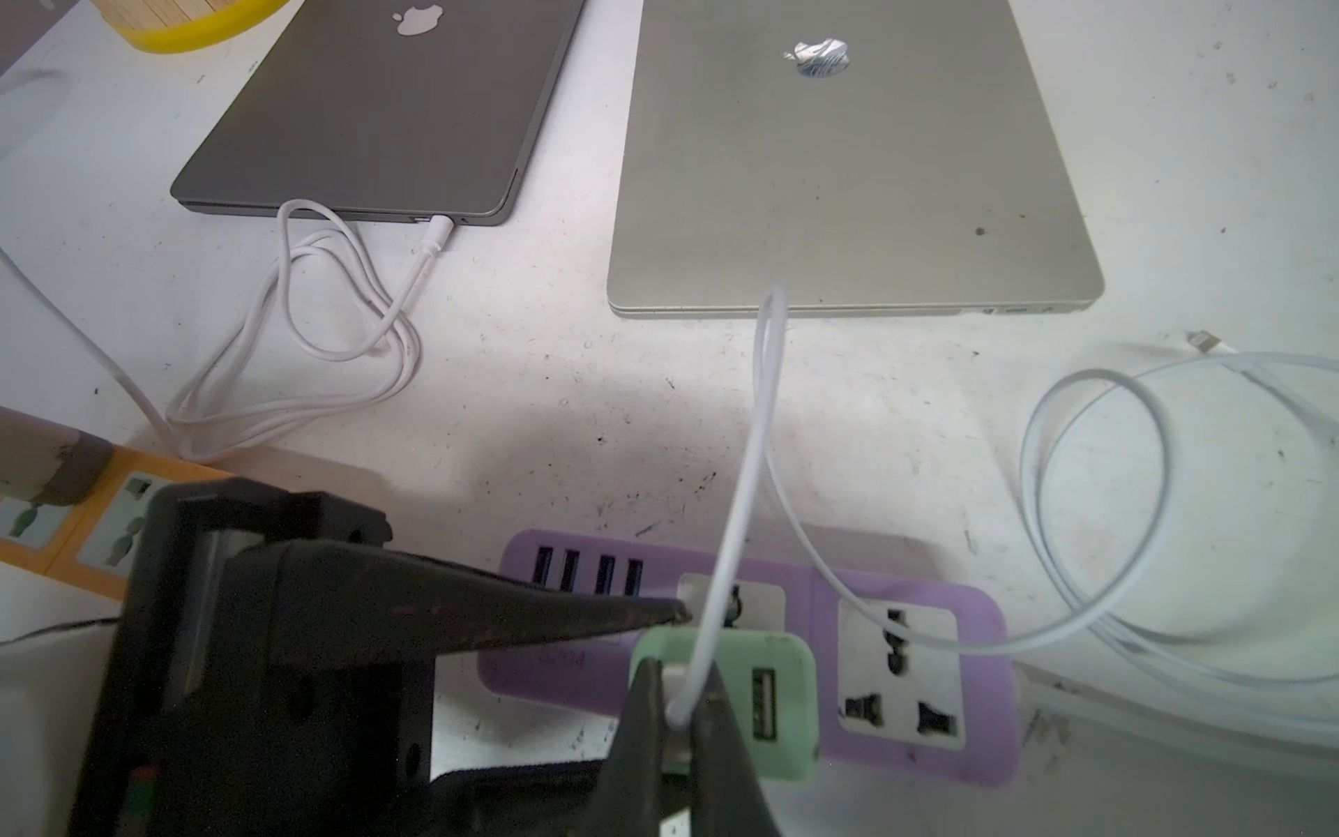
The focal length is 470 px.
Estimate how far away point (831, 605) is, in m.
0.144
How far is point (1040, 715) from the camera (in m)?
0.154
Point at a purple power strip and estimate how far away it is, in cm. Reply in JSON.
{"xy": [583, 658], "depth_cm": 14.2}
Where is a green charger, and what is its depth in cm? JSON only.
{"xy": [764, 660], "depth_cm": 9.3}
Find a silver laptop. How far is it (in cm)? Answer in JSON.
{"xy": [844, 161], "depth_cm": 23.4}
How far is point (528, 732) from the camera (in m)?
0.166
